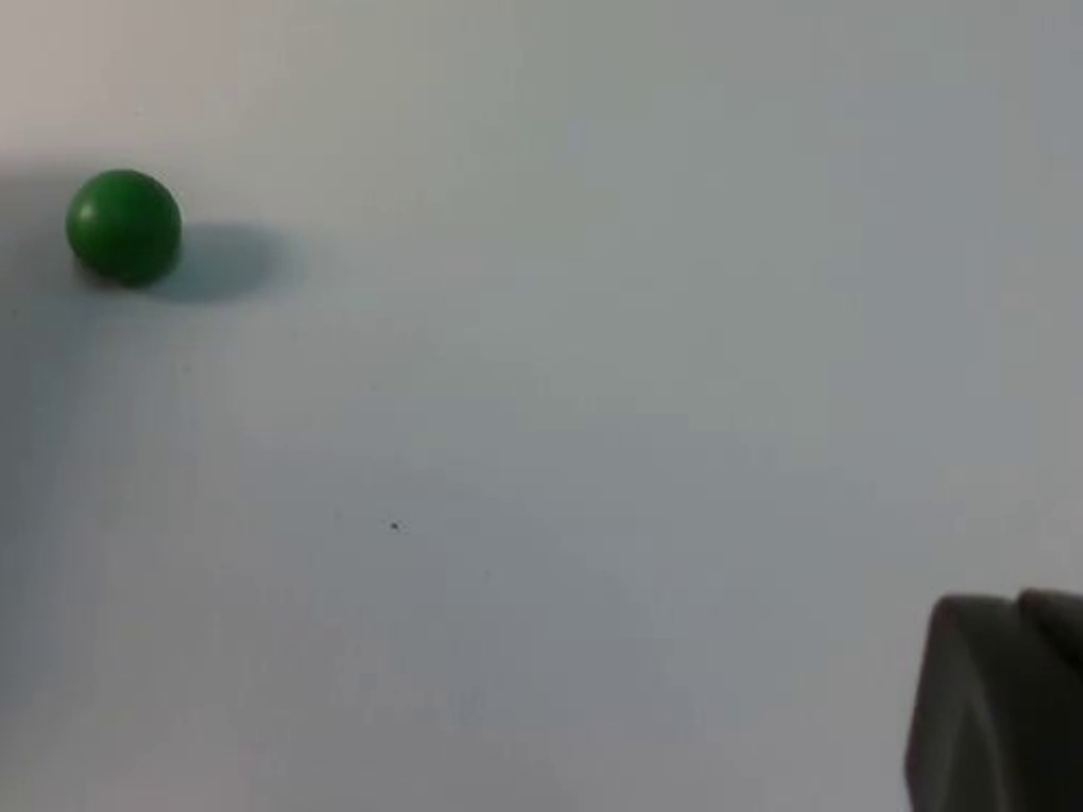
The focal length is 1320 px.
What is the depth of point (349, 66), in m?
0.614
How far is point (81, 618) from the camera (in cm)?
42.7
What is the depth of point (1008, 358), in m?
0.476
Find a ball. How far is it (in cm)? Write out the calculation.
Position in the image: (122, 226)
Endpoints: (123, 169), (123, 284)
Apparent size = 284 - 169 = 115 px
Real size ≈ 4.4 cm
Distance = focal length · real size / apparent size = 1320 · 4.4 / 115 = 50.5 cm
